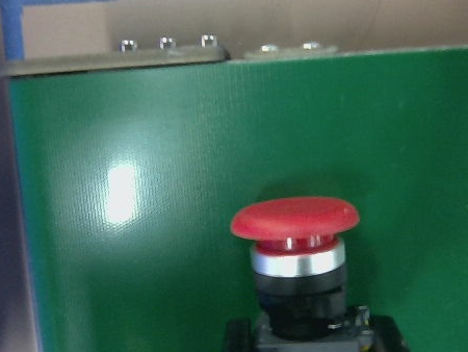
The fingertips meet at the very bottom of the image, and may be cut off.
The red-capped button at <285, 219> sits 4.7 cm from the gripper's fingertips.
